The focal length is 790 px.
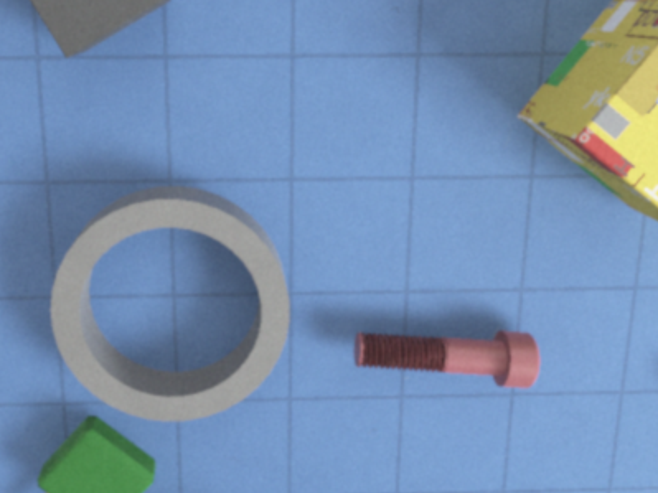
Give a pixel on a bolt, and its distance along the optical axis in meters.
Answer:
(454,355), 0.353 meters

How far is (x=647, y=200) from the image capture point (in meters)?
0.30

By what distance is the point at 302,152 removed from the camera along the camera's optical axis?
33.7 centimetres

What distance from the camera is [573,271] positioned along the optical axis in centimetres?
36.9

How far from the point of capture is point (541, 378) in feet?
1.26

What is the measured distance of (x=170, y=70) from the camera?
1.050ft

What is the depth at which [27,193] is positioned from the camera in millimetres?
327

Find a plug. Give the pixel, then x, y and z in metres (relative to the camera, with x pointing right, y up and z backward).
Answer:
[94, 475], at (-0.106, -0.103, -0.351)

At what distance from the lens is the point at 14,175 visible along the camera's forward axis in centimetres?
32.4
